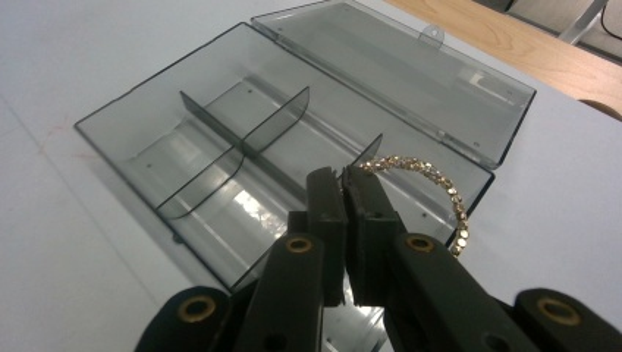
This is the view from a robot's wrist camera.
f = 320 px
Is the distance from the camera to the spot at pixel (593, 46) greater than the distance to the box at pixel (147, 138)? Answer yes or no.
Yes.
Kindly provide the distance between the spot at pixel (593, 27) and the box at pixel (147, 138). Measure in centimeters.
181 centimeters.
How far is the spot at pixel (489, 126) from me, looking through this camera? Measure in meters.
0.22 meters.
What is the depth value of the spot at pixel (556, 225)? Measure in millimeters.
189 millimeters.
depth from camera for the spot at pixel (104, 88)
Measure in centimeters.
24 centimeters.
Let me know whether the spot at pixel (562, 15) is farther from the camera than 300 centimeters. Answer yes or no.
No.
